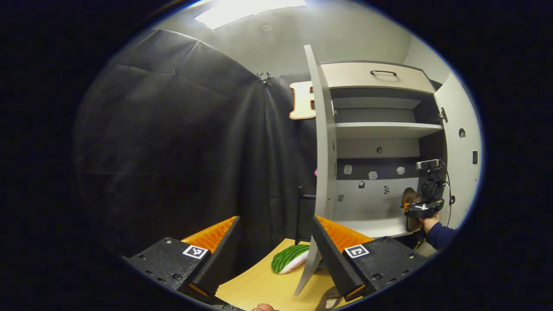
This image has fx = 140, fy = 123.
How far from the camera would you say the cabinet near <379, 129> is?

Approximately 40 centimeters.

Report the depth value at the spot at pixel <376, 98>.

Roughly 43 centimeters from the viewpoint.

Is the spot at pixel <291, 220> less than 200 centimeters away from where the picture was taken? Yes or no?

Yes.

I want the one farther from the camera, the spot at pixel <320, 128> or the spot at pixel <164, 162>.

Farther: the spot at pixel <164, 162>

